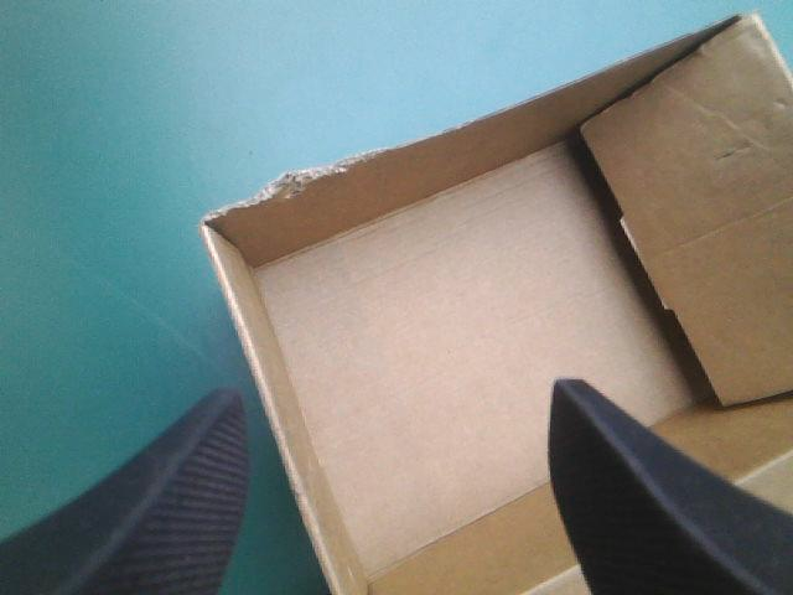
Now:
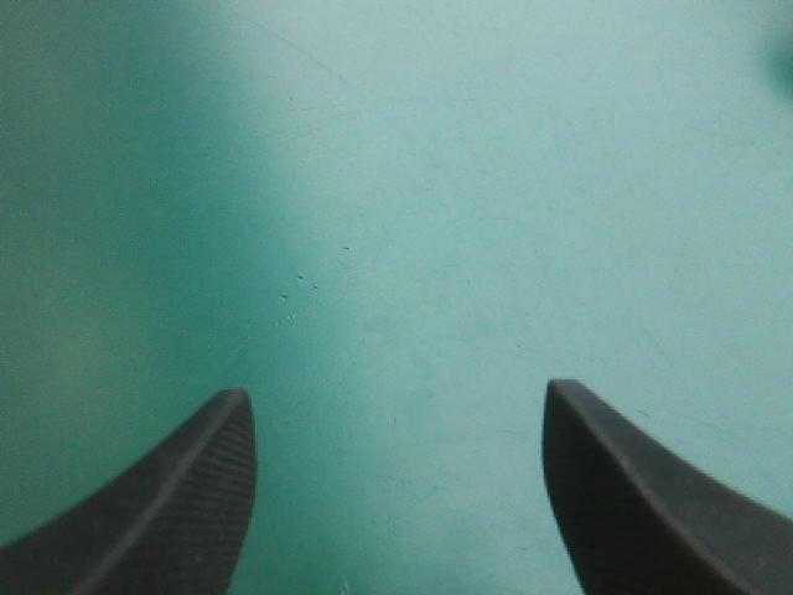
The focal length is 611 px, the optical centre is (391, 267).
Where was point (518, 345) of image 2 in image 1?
out of view
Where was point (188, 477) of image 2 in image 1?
on the gripper
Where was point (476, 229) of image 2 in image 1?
out of view
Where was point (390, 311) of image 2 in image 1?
out of view
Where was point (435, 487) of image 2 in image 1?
out of view
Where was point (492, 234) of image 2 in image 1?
out of view
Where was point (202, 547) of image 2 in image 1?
on the gripper
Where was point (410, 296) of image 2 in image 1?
out of view
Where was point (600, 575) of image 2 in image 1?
on the gripper
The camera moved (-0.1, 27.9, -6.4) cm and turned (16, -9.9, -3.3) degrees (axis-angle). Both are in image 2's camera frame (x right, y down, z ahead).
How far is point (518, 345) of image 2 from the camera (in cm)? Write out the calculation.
Match in image 1: out of view, so can't triangulate
Depth by eye ≈ 28.2 cm
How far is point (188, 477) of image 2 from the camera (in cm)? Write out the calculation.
Match in image 1: it moves with the camera, so can't triangulate
Depth by eye ≈ 8.7 cm
